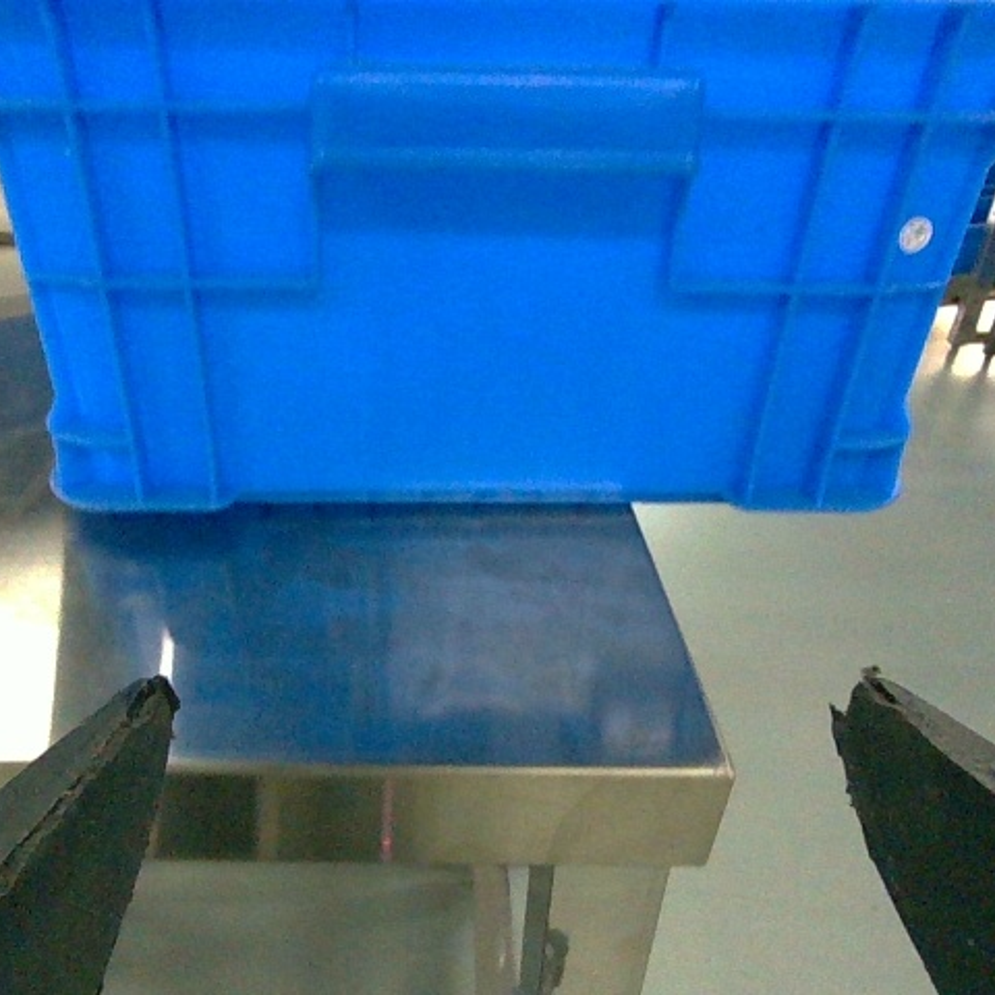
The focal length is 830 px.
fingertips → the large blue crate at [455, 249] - 19.2 cm
